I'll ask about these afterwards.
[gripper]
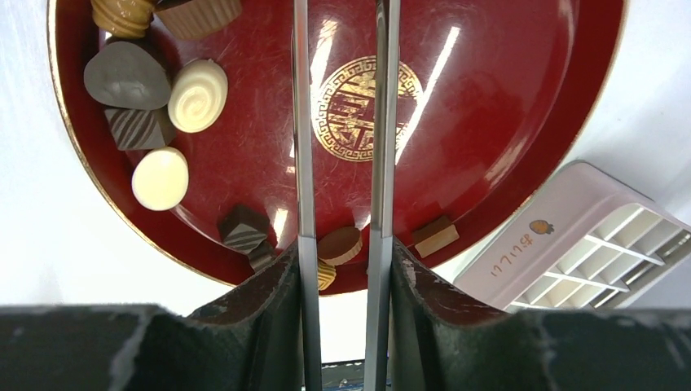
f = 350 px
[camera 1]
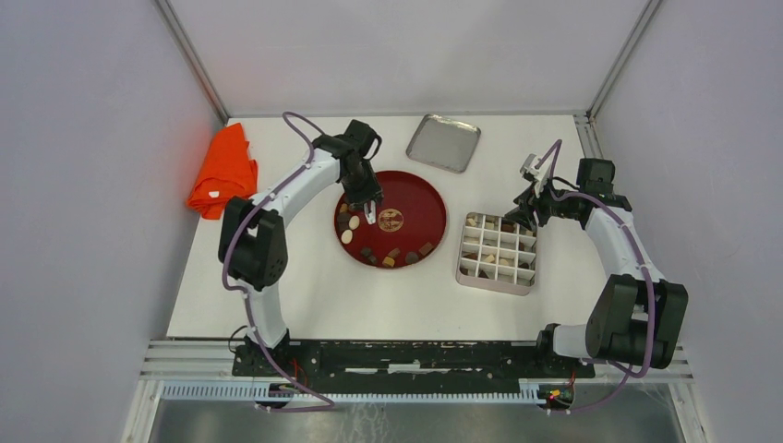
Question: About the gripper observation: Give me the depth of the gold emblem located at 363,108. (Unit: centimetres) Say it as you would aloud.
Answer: twenty-one centimetres

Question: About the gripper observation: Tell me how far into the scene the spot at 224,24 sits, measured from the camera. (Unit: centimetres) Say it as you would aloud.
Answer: fifteen centimetres

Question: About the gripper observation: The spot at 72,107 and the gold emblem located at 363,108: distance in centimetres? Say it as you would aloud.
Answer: fourteen centimetres

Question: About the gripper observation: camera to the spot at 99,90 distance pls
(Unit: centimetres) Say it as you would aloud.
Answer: fifteen centimetres

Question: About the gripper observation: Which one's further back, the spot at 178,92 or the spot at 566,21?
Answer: the spot at 566,21

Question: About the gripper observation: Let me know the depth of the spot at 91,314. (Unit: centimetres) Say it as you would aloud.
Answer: three centimetres

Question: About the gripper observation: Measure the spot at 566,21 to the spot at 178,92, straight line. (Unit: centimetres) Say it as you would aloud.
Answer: twenty-three centimetres

